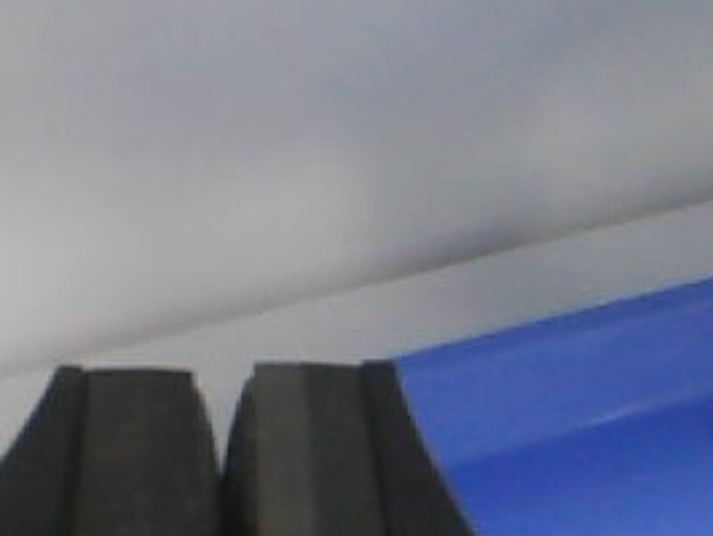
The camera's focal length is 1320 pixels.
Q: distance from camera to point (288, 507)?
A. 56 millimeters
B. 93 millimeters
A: B
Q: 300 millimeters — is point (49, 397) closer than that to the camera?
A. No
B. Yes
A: B
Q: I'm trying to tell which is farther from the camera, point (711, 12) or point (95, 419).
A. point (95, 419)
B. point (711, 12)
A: B
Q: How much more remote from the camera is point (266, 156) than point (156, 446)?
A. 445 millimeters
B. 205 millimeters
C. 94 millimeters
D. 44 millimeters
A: A
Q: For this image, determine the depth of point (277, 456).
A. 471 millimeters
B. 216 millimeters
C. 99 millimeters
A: C
